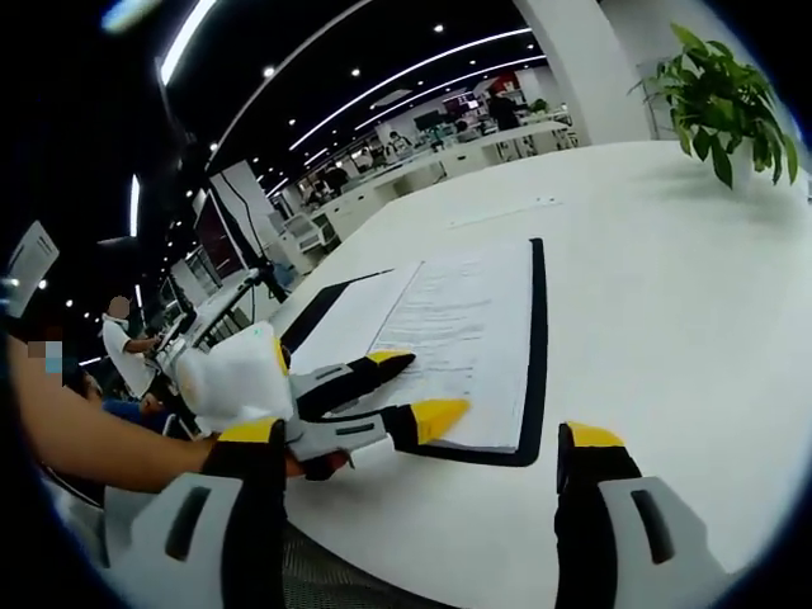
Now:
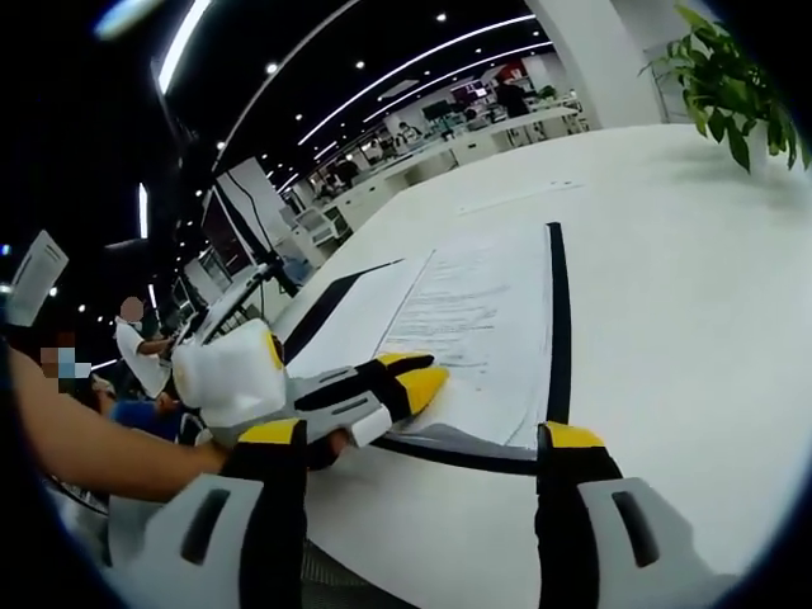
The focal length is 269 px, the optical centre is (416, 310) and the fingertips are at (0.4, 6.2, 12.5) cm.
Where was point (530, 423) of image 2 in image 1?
[511, 421]
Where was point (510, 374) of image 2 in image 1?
[494, 379]
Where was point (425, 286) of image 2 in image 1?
[413, 296]
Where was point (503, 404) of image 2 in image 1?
[487, 405]
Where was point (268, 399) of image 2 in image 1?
[278, 408]
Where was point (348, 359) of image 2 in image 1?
[340, 358]
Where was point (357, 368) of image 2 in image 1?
[350, 365]
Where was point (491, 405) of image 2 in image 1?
[477, 406]
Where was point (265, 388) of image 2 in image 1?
[274, 397]
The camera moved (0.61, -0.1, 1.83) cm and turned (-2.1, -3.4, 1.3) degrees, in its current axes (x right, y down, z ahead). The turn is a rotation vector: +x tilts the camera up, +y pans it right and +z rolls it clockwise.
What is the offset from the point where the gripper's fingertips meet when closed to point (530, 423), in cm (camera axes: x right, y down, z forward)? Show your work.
In image 1: (511, 421)
Lens distortion: too large to triangulate
Depth ~ 14.9 cm
Right of the camera ~ 7.3 cm
Down from the camera ~ 7.1 cm
Offset = (right, down, depth) - fingertips = (7.3, 7.1, 14.9) - (0.4, 6.2, 12.5) = (6.9, 0.9, 2.4) cm
Between the fingers? no
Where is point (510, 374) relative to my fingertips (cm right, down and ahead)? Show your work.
In image 1: (494, 379)
Lens distortion: small
Corrected for the turn = (494, 379) rotated by (2.1, 3.4, -1.3) degrees = (512, 368)
Disparity in y = 368 - 374 = -6 px, too small to triangulate
Depth ~ 18.6 cm
Right of the camera ~ 7.0 cm
Down from the camera ~ 4.7 cm
Offset = (right, down, depth) - fingertips = (7.0, 4.7, 18.6) - (0.4, 6.2, 12.5) = (6.6, -1.5, 6.1) cm
Between the fingers? no
